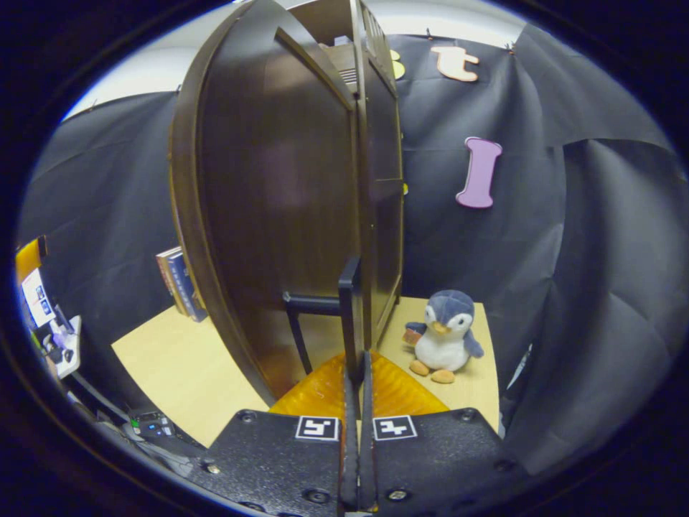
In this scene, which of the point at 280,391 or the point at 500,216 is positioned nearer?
the point at 280,391

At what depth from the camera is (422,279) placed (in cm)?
52.1

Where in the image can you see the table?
[183, 373]

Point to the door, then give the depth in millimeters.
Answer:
[276, 200], 107 millimeters

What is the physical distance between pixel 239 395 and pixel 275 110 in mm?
335

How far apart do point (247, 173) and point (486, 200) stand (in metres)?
0.483

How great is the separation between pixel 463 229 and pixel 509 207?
12.7 cm

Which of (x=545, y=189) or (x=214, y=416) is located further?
(x=545, y=189)

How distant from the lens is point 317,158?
130mm

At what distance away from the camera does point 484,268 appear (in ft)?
1.529

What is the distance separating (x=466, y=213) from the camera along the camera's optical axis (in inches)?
17.13

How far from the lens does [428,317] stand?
214mm

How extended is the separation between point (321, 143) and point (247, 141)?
0.061 metres

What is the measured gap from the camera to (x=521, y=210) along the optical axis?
0.389 metres

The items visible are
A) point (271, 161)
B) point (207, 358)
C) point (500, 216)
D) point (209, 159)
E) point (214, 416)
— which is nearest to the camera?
point (209, 159)

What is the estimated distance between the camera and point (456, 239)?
0.463 m

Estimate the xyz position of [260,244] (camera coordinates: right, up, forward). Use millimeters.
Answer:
(-39, 8, 102)

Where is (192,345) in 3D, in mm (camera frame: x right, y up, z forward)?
(-287, -179, 331)

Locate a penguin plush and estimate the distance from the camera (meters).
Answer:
[446, 334], 0.207 meters

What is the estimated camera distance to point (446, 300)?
0.204 meters
